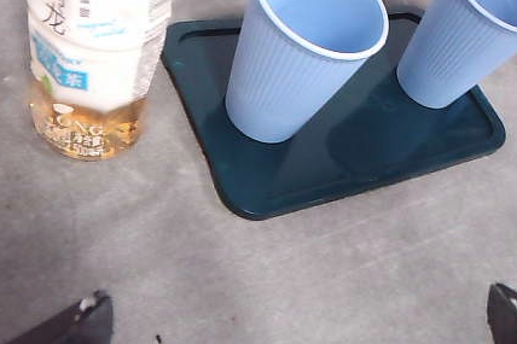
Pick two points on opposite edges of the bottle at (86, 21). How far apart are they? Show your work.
Real size: about 6.2 cm
Edges: (28, 21), (168, 21)
Size in pixels = 168 - 28 = 140 px
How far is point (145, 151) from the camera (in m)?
0.35
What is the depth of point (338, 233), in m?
0.37
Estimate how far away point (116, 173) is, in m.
0.33
